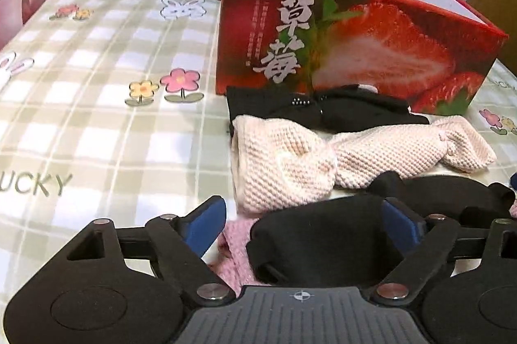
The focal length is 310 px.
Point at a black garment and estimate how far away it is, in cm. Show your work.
Location: (329, 107)
Endpoints: (327, 89), (328, 132)
Apparent size = sqrt((328 - 327)**2 + (132 - 89)**2) = 43 px
True size ~ 4.0 cm
Distance from the camera = focal length * true size / apparent size = 310 * 4.0 / 43 = 28.8 cm
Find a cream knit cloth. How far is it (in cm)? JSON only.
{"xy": [349, 159], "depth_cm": 23.2}
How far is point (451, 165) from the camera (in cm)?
28.7
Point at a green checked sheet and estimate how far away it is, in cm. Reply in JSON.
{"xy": [83, 97], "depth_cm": 24.1}
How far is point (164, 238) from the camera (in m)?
0.082
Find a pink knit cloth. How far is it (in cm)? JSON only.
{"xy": [237, 251], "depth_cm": 16.6}
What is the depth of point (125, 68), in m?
0.287
